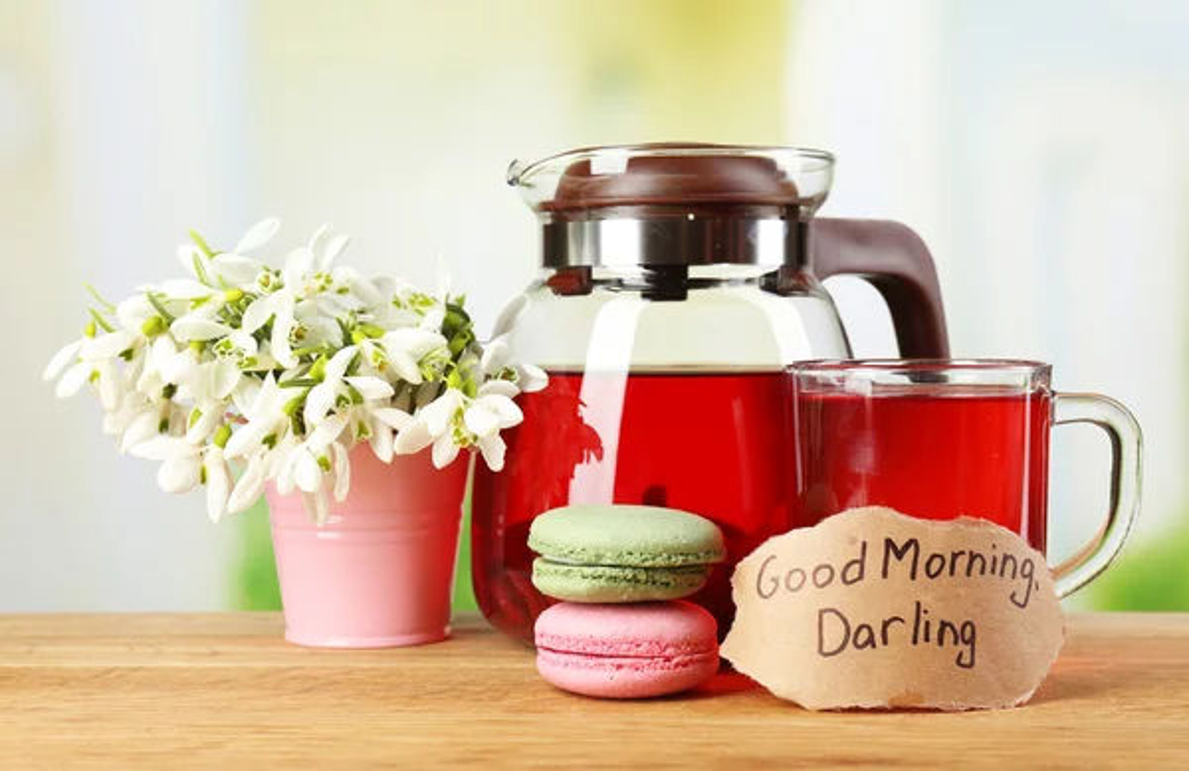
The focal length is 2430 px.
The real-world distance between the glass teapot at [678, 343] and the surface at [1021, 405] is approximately 107 mm.
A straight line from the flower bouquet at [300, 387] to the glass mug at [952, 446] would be 194 mm long.
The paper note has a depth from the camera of 681 mm.
